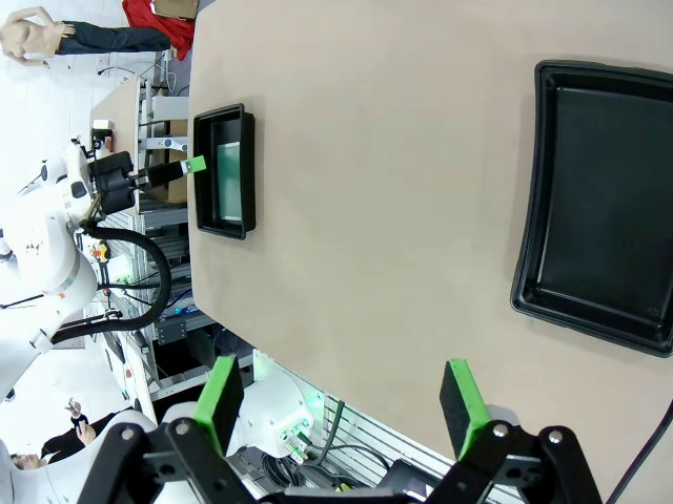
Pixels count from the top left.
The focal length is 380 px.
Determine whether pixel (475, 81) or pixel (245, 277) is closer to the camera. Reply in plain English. Closer: pixel (475, 81)
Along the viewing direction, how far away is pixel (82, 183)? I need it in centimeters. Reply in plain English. Pixel (82, 183) sits about 43.3 centimeters away.
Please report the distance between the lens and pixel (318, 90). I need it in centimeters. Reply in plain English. Somewhere near 40.7 centimeters.
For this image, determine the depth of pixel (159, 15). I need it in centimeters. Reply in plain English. Close to 205.8 centimeters.
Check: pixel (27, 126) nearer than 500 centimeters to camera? yes
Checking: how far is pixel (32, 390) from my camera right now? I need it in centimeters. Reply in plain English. About 209.6 centimeters.
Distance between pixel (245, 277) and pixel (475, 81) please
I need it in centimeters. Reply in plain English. approx 43.2 centimeters
